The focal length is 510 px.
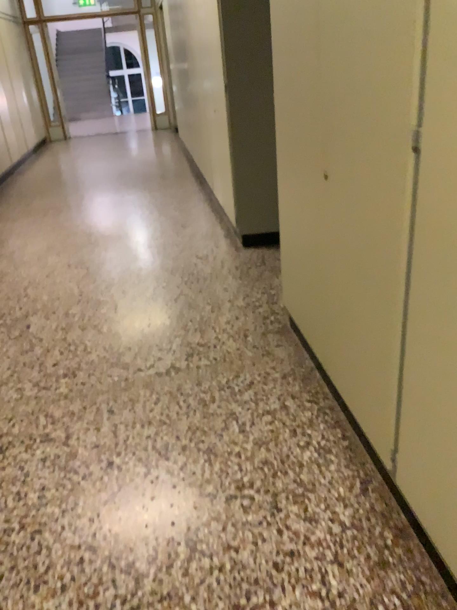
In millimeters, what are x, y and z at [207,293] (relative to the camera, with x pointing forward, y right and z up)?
(3271, -130, 34)

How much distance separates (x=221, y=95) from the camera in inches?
144

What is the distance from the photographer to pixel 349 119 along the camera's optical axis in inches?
58.5

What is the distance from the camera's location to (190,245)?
4.11 m

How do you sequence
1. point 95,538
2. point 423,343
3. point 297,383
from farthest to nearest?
1. point 297,383
2. point 95,538
3. point 423,343

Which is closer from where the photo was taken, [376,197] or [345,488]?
[376,197]

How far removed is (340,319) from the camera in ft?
6.09

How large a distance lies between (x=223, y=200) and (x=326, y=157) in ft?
8.04

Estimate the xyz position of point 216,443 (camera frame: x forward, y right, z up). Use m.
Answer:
(2.00, -0.04, -0.57)

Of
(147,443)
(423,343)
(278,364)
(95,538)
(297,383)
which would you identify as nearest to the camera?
(423,343)

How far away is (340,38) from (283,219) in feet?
2.75

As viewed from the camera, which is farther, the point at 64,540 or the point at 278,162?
the point at 278,162

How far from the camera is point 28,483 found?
6.24 feet

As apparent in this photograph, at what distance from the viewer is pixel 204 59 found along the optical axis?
14.3 ft

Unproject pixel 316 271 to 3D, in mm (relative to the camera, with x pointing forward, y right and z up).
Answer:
(2059, 359, 107)

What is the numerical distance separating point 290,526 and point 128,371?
1.20 metres

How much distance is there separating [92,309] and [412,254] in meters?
2.37

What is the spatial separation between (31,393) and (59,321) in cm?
73

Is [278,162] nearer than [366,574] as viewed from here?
No

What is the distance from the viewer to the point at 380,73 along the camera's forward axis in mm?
1245

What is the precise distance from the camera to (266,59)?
324 cm

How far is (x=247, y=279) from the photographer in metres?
3.42

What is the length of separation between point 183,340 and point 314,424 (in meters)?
0.96
